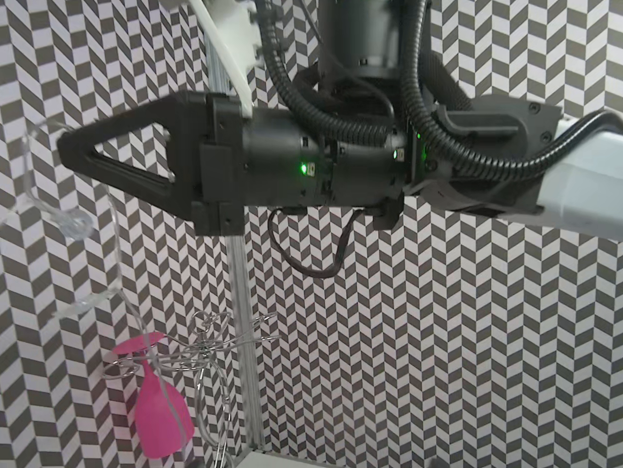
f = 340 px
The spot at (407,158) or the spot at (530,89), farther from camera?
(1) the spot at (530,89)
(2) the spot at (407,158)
(1) the spot at (530,89)
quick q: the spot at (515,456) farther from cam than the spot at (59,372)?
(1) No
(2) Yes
(2) Yes
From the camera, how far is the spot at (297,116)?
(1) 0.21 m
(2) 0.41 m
(1) 0.21 m
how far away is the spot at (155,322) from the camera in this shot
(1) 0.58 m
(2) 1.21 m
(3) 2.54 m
(1) 0.58 m
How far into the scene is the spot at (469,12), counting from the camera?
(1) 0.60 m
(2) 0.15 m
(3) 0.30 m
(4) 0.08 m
(1) 0.60 m
